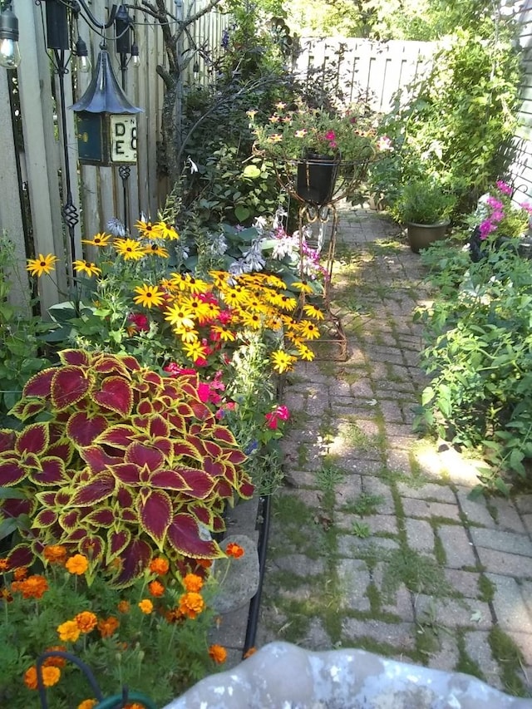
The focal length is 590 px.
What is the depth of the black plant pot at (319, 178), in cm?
353.3
